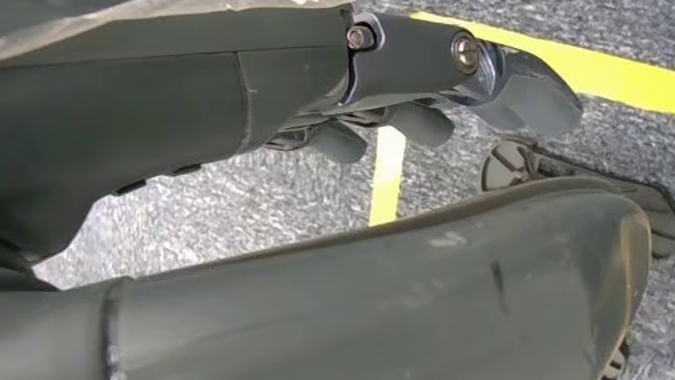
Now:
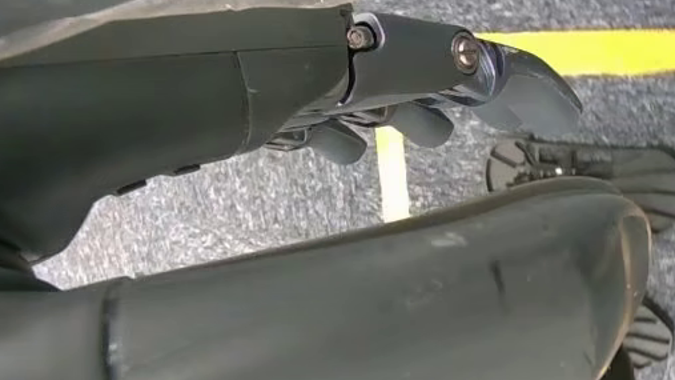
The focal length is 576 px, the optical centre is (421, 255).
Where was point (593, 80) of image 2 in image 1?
[607, 105]
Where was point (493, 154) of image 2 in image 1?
[492, 155]
